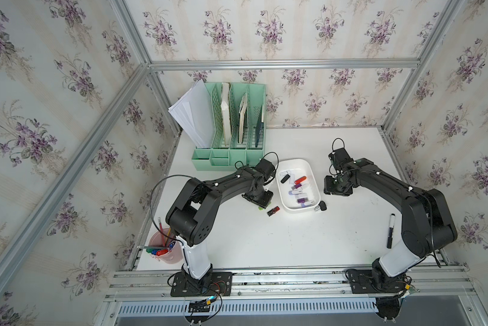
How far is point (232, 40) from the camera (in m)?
0.917
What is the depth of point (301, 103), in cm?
116.9
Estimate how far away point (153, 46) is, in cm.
91.6
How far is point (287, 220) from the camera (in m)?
0.908
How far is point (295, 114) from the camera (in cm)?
121.6
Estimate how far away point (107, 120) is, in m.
0.706
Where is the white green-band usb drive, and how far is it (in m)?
(265, 229), 0.871 m
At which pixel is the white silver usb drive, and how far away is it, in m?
(232, 213), 0.913 m
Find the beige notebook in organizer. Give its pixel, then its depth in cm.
(244, 100), 106.7 cm
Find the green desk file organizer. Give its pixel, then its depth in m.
(238, 114), 1.004 m
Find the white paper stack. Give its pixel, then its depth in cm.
(194, 112), 96.7 cm
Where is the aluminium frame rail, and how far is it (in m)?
(153, 65), 0.960 m
